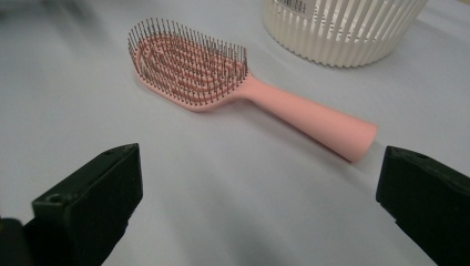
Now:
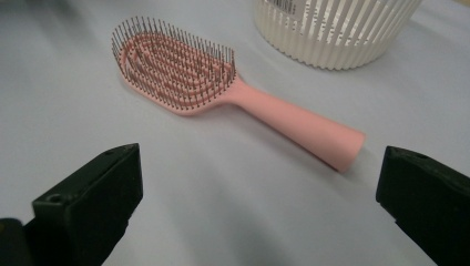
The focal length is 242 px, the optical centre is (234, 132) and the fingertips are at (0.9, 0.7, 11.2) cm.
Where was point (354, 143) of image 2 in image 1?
[366, 135]
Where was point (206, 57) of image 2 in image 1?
[218, 55]
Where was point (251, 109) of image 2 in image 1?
[265, 104]
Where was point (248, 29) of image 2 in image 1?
[258, 30]
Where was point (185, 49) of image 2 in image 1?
[198, 48]
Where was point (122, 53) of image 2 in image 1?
[137, 53]
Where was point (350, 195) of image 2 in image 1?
[360, 188]
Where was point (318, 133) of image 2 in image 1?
[331, 125]
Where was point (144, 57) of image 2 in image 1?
[159, 56]
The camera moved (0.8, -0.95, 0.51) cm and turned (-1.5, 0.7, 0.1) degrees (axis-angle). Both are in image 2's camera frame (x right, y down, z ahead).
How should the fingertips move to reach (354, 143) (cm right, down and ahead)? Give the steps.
Same point in image 1: (366, 135)
Lens distortion: small
Without the rotation = (366, 135) rotated by (1.5, -0.7, -0.1) degrees = (362, 128)
Parallax in y = 128 − 143 = -15 px
Pixels from centre = 128 − 132 = -4 px
Depth = (focal length × move down − pixels from centre × move ahead) ÷ parallax = (242 × (-0.95) − (-4) × 0.51) ÷ (-15) = (-229.9 − (-2.04)) ÷ (-15) = -227.86 ÷ (-15) = 15.2 cm
Right of the camera = (x − centre x) × depth ÷ focal length = (354 − 234) × 15.2 ÷ 242 = 7.5 cm
Down from the camera = (y − centre y) × depth ÷ focal length = (143 − 132) × 15.2 ÷ 242 = 0.7 cm
Offset = (right, down, depth) − fingertips = (7.5, 0.7, 15.2) − (0.9, 0.7, 11.2) = (6.6, 0.0, 4.0) cm
Would closing now pinch that exact spot? no
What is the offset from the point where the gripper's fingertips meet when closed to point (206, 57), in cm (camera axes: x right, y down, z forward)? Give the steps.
Same point in image 1: (218, 55)
Lens distortion: small
Without the rotation = (218, 55) rotated by (1.5, -0.7, -0.1) degrees = (215, 48)
Parallax in x = 215 − 206 = 9 px, too small to triangulate
Estimated depth ≈ 23.3 cm
Right of the camera = (x − centre x) × depth ÷ focal length = (206 − 234) × 23.3 ÷ 242 = -2.7 cm
Down from the camera = (y − centre y) × depth ÷ focal length = (57 − 132) × 23.3 ÷ 242 = -7.2 cm
Offset = (right, down, depth) − fingertips = (-2.7, -7.2, 23.3) − (0.9, 0.7, 11.2) = (-3.6, -7.9, 12.1) cm
Would closing now pinch that exact spot? no
